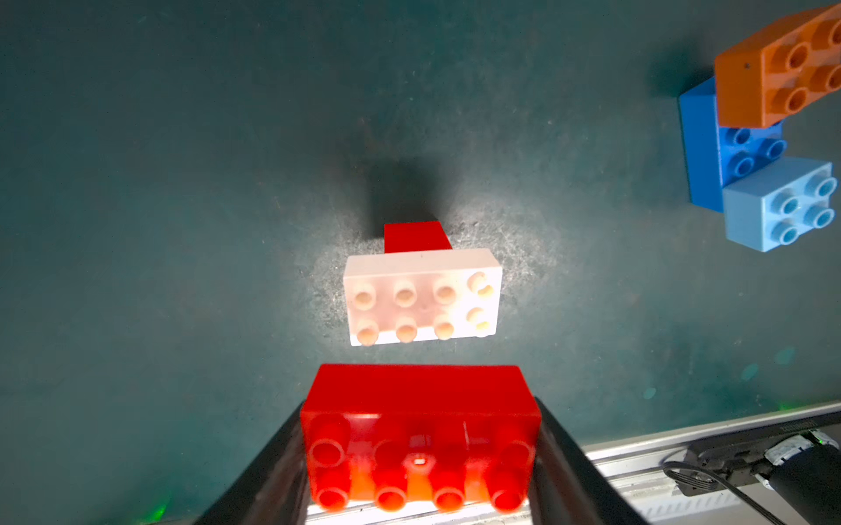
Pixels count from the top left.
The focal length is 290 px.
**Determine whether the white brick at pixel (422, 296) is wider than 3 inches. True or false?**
false

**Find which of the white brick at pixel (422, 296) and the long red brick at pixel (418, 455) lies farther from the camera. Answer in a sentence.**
In this photo, of the white brick at pixel (422, 296) and the long red brick at pixel (418, 455), the more distant one is the white brick.

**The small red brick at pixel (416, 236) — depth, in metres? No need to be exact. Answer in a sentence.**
Measured from the camera, the small red brick at pixel (416, 236) is 0.15 metres away.

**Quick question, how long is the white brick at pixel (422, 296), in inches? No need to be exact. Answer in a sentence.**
Based on the photo, the length of the white brick at pixel (422, 296) is estimated at 2 inches.

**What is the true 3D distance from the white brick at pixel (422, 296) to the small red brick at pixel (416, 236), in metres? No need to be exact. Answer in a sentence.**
Measured point to point, the white brick at pixel (422, 296) and the small red brick at pixel (416, 236) are 0.04 metres apart.

